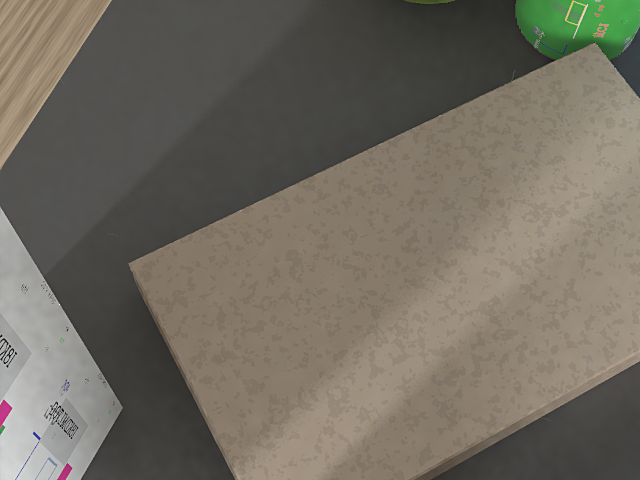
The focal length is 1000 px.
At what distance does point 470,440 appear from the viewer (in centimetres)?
33.3

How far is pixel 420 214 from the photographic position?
1.205ft

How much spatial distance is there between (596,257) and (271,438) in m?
0.13

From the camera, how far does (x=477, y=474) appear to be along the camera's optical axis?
1.165 feet

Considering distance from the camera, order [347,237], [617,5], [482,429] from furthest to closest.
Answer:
[617,5] > [347,237] > [482,429]

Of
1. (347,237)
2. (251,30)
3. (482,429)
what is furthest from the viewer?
(251,30)

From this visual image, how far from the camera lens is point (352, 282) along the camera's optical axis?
0.36m

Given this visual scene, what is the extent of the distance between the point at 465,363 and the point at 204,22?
19.2 centimetres

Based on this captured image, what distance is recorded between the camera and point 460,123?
38.4 centimetres

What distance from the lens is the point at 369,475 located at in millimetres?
328

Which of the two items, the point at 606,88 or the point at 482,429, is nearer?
the point at 482,429

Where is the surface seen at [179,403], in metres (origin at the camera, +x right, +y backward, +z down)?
(-0.051, -0.363, 0.060)

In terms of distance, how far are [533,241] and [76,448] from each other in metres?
0.18

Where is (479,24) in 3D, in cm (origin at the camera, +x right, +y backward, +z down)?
(7.0, -43.6, -9.4)

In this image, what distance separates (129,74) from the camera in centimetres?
42.1

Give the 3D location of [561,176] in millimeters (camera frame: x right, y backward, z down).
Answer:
(91, -375, -24)

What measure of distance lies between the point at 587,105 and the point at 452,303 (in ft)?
0.33

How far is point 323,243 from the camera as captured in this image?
0.36 metres

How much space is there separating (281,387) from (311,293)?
36mm

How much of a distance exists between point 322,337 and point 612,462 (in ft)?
0.38

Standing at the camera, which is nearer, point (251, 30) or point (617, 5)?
point (617, 5)

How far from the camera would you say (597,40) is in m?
0.41
